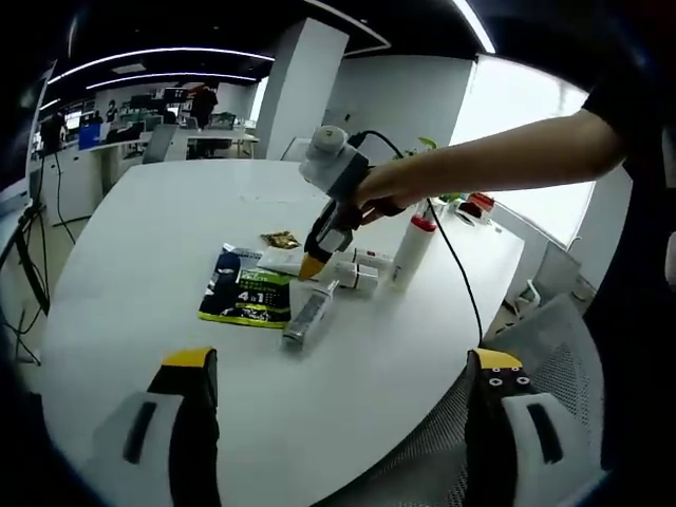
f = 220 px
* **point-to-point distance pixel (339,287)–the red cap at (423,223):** 164 millimetres
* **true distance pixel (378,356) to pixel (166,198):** 615 millimetres
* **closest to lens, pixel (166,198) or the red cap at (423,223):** The red cap at (423,223)
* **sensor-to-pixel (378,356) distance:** 253 millimetres
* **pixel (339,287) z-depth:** 349 millimetres
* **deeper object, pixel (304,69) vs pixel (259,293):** Pixel (304,69)
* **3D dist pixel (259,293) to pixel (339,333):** 120 millimetres
